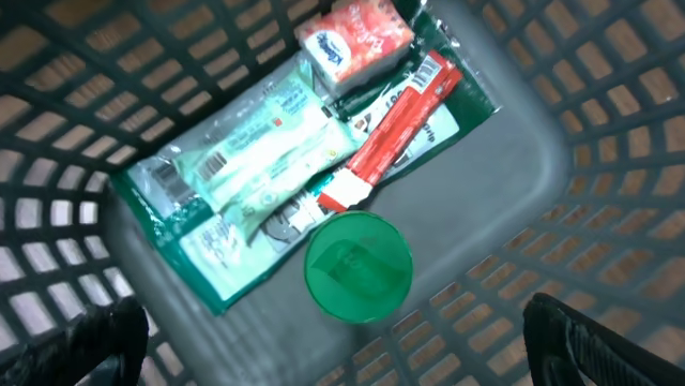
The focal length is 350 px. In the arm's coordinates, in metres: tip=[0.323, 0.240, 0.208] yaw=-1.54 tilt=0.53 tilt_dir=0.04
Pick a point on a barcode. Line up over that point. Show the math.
Barcode: at (215, 162)
Where the gripper would land: (341, 265)
Gap right in the image ≈ -0.095 m
Gap up in the image ≈ 0.069 m
Image right, in the arm's axes = (cos(yaw), sin(yaw)) = (cos(-1.54), sin(-1.54)) = (0.031, -1.000)
Image up, in the arm's axes = (-sin(yaw), cos(yaw)) = (1.000, 0.031)
Move = gap right * image right + gap up * image up = -0.095 * (0.031, -1.000) + 0.069 * (1.000, 0.031) = (0.066, 0.097) m
Goal = tip + move = (0.323, 0.240) + (0.066, 0.097) = (0.389, 0.337) m
Length of the move = sqrt(0.066^2 + 0.097^2) = 0.117 m
Lined up already (within 0.02 m)? 0.117 >= 0.02, so no
